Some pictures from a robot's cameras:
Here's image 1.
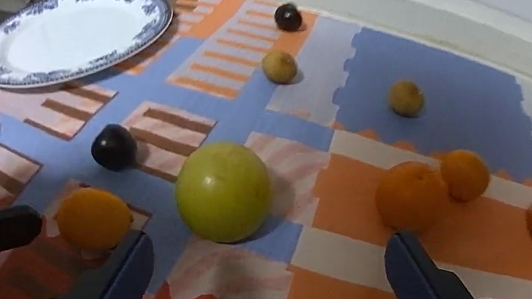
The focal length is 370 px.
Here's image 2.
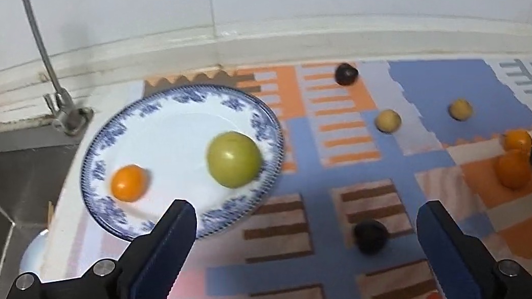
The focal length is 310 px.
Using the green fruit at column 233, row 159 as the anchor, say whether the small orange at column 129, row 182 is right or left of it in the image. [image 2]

left

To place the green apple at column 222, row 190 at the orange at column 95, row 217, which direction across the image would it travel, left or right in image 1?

left

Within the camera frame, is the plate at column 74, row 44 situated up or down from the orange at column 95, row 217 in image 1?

up

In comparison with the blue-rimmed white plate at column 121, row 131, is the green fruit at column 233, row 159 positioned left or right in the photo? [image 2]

right

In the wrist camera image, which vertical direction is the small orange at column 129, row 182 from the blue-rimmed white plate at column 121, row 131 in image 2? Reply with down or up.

down

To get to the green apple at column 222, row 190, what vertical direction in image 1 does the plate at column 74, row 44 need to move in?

down

